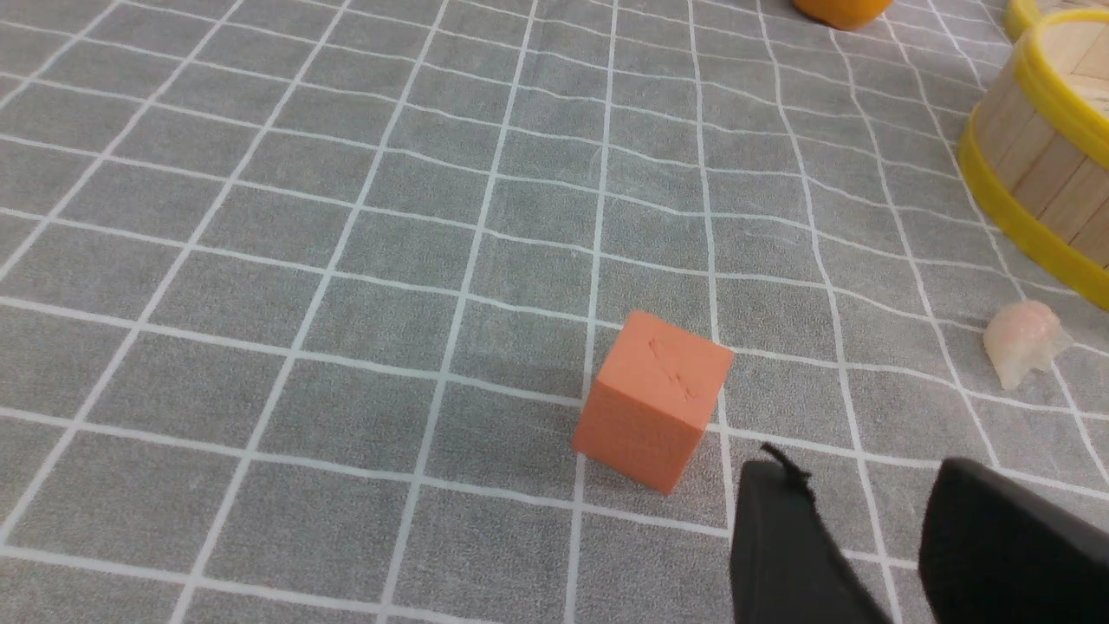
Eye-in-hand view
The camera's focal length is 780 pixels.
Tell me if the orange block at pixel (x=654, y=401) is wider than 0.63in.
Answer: Yes
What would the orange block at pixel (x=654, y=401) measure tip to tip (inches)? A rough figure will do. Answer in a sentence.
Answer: Physically, the orange block at pixel (x=654, y=401) is about 2in in length.
